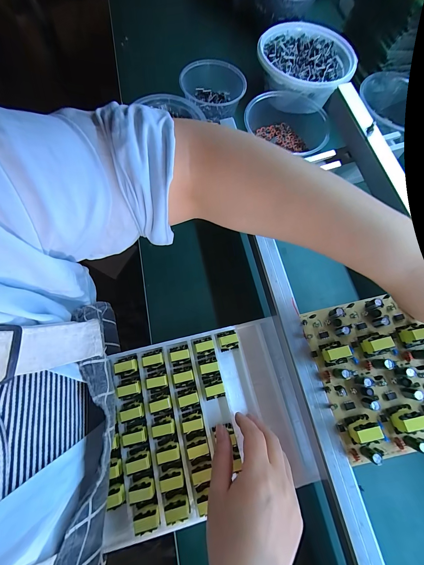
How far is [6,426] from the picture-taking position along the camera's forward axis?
16.1 cm

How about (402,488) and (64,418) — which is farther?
(402,488)

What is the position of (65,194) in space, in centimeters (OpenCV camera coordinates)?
(-9.0, -5.4, 15.0)

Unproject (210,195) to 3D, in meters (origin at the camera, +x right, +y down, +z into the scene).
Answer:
(-0.001, -0.070, 0.197)

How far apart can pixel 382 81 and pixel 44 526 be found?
76.9cm

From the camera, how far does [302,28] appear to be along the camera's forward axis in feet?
1.622

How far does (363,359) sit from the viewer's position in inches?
10.29

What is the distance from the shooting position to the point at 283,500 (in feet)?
0.652

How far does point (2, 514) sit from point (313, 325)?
28.8 cm

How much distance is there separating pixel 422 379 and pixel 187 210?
0.957 feet

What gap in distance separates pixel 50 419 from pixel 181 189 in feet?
0.680

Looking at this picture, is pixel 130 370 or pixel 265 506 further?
pixel 130 370

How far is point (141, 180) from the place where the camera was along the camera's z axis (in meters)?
0.164

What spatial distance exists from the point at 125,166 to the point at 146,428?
0.879ft

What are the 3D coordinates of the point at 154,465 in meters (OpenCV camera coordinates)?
(-0.061, 0.196, 0.264)

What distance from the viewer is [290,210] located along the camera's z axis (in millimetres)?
186

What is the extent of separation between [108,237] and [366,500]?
391 millimetres

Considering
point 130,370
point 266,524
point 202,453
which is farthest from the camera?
point 130,370

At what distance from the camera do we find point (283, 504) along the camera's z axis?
0.197 m

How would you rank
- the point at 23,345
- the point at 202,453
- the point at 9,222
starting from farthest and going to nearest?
the point at 202,453 → the point at 23,345 → the point at 9,222

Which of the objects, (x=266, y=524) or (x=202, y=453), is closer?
(x=266, y=524)

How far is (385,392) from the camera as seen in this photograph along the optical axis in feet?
0.821

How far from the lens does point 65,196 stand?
15.0 centimetres
